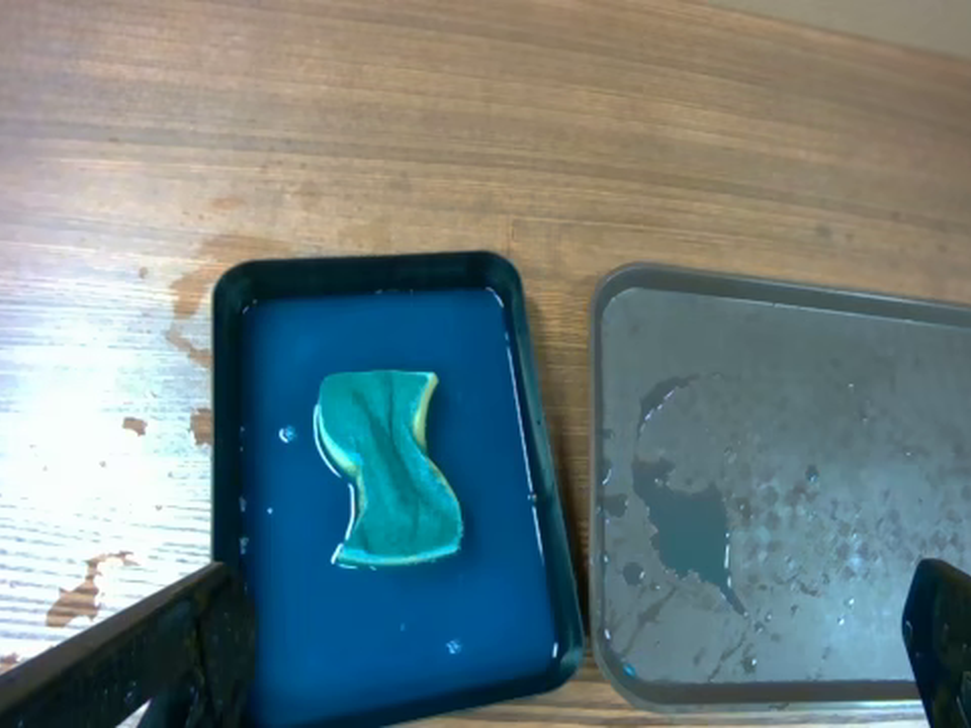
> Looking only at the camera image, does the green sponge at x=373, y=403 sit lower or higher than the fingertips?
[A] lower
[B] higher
[B]
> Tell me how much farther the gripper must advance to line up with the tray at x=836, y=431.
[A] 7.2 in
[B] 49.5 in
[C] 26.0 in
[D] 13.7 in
[D]
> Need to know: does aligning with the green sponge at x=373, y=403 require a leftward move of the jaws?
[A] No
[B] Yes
[B]
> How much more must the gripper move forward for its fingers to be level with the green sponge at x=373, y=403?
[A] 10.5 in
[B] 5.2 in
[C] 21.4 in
[A]
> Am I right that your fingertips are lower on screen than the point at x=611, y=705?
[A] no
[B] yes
[A]
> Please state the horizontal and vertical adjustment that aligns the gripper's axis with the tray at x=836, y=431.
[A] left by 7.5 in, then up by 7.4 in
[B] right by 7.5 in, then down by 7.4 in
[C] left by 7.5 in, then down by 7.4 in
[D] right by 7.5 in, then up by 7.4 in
[B]
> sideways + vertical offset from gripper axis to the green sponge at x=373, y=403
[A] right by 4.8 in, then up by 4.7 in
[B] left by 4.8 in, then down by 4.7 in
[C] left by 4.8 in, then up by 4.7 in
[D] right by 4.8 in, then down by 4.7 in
[B]
